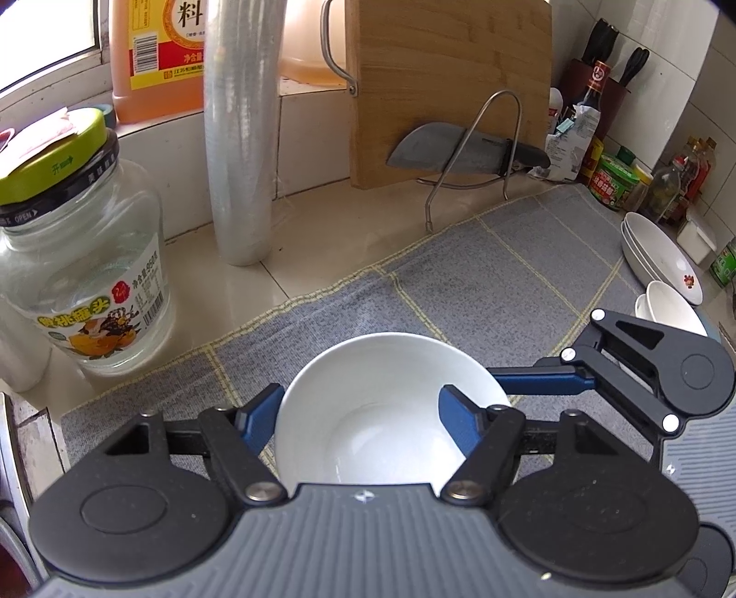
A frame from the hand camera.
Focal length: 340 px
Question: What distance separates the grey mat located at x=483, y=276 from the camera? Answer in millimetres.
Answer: 302

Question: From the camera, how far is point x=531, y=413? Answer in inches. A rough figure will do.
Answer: 9

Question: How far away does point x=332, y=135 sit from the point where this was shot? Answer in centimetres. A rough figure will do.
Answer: 31

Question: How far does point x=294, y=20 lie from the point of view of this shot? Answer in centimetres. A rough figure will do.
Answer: 24

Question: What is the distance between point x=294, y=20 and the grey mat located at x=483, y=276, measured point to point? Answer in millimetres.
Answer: 310

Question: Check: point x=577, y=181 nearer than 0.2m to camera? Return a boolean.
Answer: false

